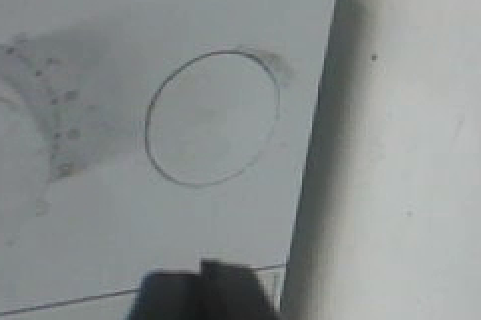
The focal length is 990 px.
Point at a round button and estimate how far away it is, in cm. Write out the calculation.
Pixel: (215, 112)
Edges: (160, 170), (264, 66)
Span in pixels = sqrt((264 - 160)**2 + (170 - 66)**2) = 147 px
Real span ~ 3.6 cm
Depth = focal length * real span / span in pixels = 990 * 3.6 / 147 = 24.2 cm
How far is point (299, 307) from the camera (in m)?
0.30
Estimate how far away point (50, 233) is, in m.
0.23
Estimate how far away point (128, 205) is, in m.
0.24
